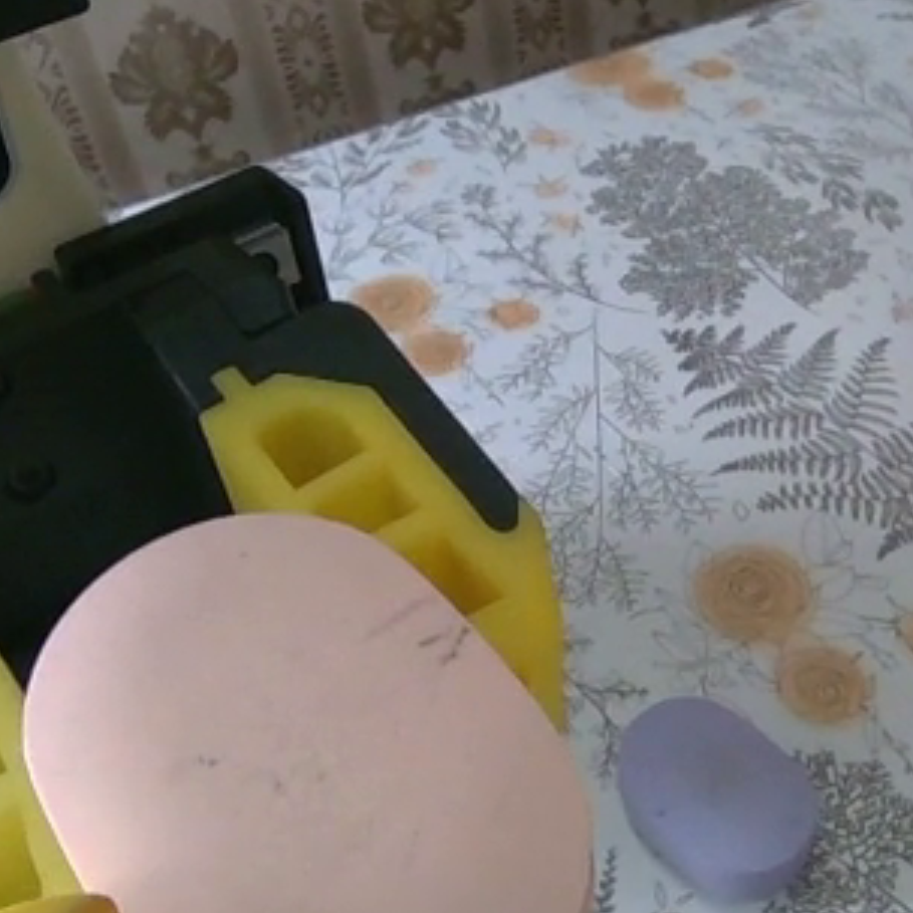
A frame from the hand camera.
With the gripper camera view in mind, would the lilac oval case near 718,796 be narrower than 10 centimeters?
Yes
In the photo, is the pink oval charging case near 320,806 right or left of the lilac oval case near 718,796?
Left
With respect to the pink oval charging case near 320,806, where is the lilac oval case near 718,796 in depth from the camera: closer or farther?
Farther
